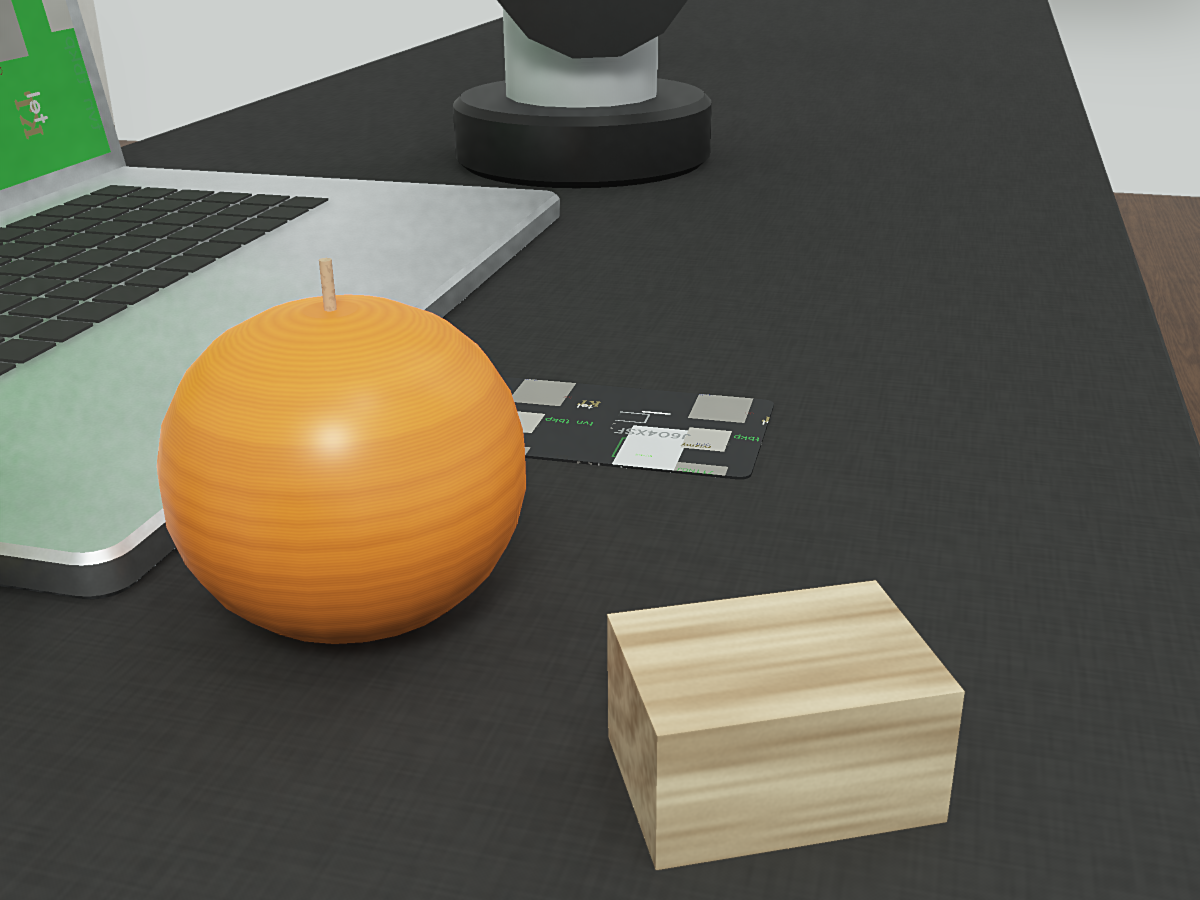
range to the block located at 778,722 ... 201 millimeters
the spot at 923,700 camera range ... 205 millimeters
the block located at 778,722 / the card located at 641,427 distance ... 174 millimeters
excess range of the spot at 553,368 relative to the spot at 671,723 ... 212 millimeters
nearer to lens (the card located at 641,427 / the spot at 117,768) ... The spot at 117,768
